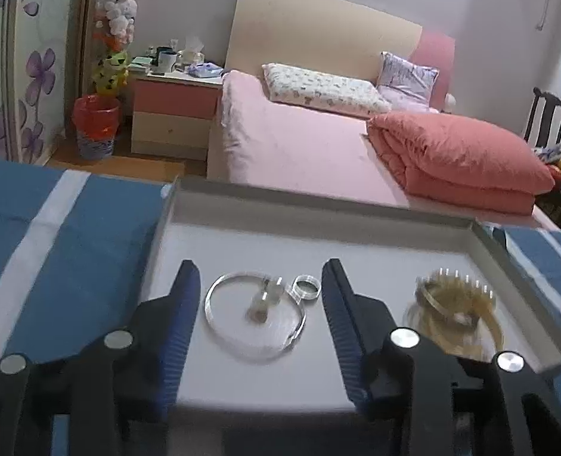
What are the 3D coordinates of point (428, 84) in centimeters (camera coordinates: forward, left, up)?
(208.5, -96.4, 88.8)

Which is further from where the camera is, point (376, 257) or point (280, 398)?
point (376, 257)

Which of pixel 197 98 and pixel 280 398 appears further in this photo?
pixel 197 98

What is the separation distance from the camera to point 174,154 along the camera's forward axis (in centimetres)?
192.3

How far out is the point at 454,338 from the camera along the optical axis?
0.24m

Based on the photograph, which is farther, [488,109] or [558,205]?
[488,109]

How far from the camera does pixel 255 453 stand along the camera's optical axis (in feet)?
0.55

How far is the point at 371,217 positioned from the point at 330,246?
5.6 cm

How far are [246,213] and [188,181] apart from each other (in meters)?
0.06

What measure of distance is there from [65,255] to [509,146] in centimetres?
148.6

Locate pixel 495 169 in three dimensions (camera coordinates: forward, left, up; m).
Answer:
(1.160, -0.786, 0.188)

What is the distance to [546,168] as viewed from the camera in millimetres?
1214

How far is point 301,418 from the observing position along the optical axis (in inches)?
6.52

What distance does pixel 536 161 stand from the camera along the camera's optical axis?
1.21 m

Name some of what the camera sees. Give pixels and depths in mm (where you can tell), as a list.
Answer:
- silver ring (306, 287)
- nightstand (174, 114): 1796 mm
- silver bangle (254, 323)
- pink bed (299, 150): 1303 mm
- white tray (323, 204): 344 mm

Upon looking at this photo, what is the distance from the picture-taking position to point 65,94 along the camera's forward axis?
170.2cm

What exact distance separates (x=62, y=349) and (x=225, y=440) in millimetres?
108

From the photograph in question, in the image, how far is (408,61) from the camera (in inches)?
81.65
